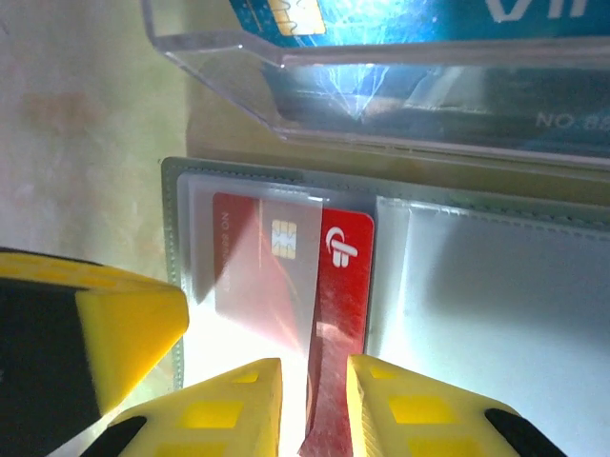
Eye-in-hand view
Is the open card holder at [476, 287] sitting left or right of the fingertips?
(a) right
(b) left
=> (a) right
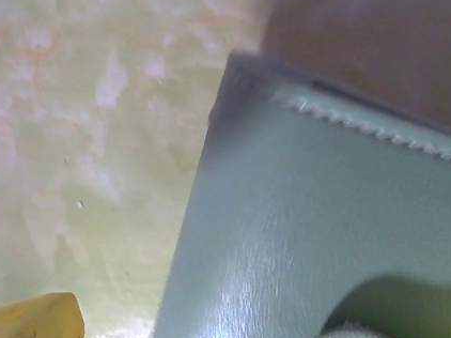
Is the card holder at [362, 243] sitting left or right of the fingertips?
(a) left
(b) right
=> (b) right
